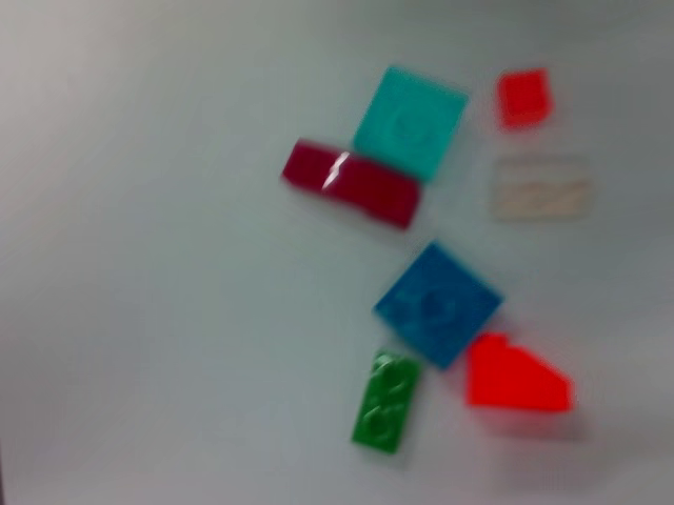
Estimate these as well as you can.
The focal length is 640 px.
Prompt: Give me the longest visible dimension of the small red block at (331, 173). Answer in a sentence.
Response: It's 4.9 centimetres long.

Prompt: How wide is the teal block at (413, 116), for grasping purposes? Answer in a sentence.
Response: My estimate is 3.1 centimetres.

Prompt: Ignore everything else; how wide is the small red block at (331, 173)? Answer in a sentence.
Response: I'd put it at 1.6 centimetres.

